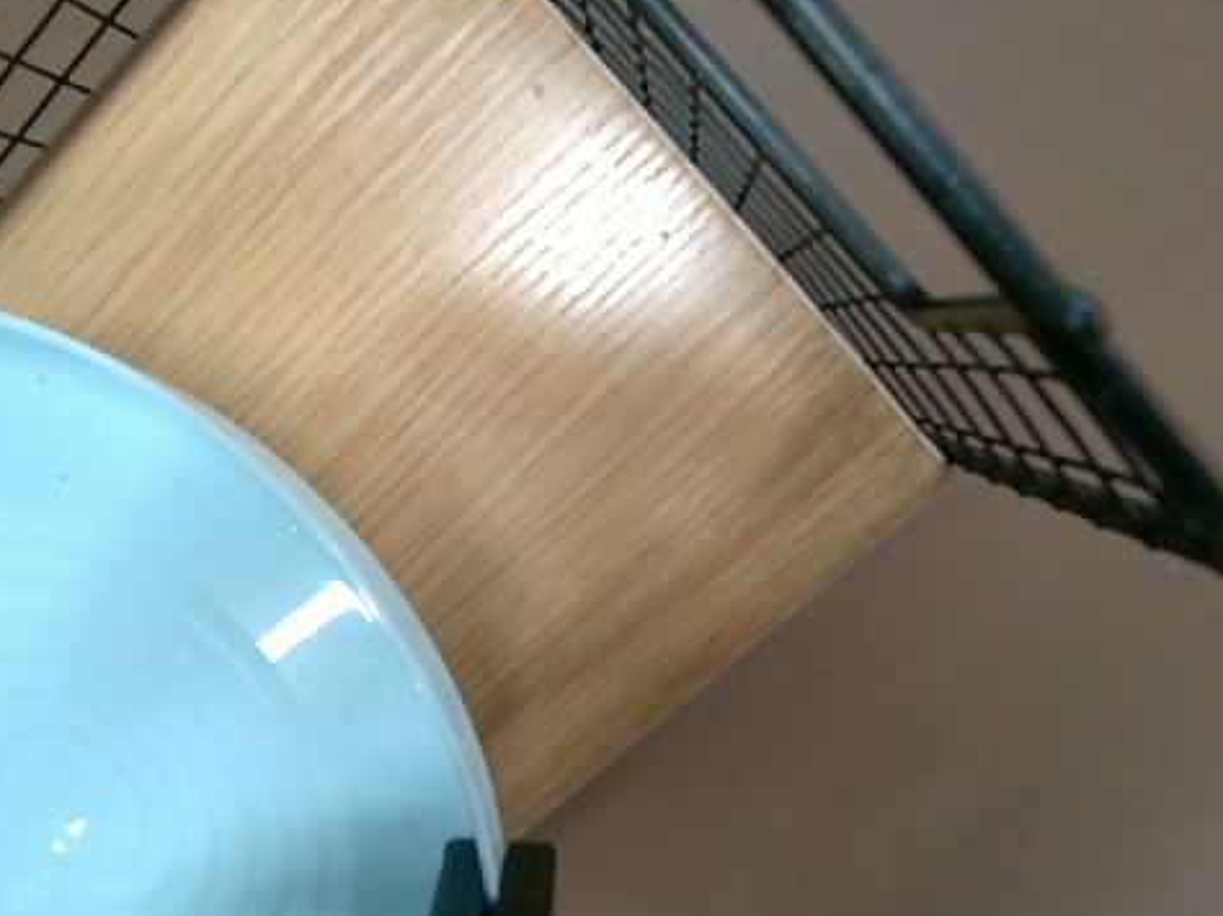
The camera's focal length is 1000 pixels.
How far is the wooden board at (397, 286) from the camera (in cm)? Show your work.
Physical size ≈ 14.3 cm
Edge pixels: (150, 48), (756, 634)
Apparent size = √((756 - 150)² + (634 - 48)²) = 843 px
Distance from the camera = focal length · physical size / apparent size = 1000 · 14.3 / 843 = 17.0 cm
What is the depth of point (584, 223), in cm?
16.4
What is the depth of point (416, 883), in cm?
16.9
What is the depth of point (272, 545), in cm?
15.4
